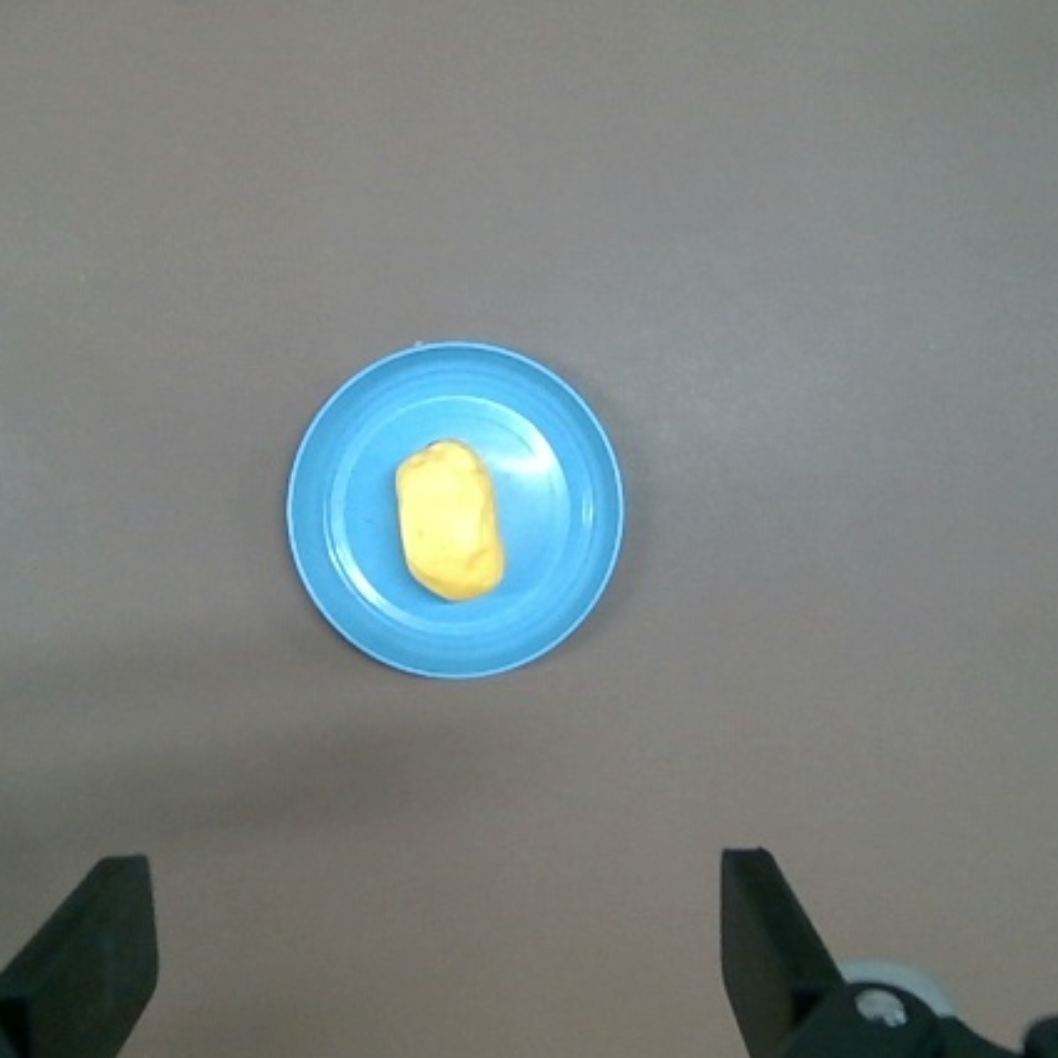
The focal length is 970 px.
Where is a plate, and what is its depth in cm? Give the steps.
Pixel: (481, 394)
Edges: (287, 510), (623, 510)
Span in the image = 623 − 287 = 336 px
Real span ≈ 19.7 cm
Distance = focal length × real span / span in the image = 970 × 19.7 / 336 = 56.9 cm
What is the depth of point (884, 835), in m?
0.589
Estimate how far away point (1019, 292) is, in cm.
58.2
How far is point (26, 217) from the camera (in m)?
0.581
